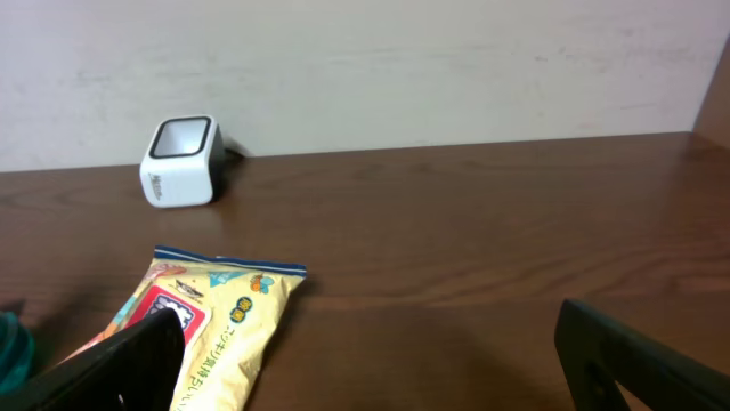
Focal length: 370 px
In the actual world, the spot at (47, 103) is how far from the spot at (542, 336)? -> 73.3 cm
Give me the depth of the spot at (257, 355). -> 26.0 cm
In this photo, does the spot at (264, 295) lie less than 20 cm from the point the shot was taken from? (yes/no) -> no
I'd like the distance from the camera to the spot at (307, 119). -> 58.1 cm
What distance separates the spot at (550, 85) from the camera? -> 55.7 cm
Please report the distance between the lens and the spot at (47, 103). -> 56.7 cm
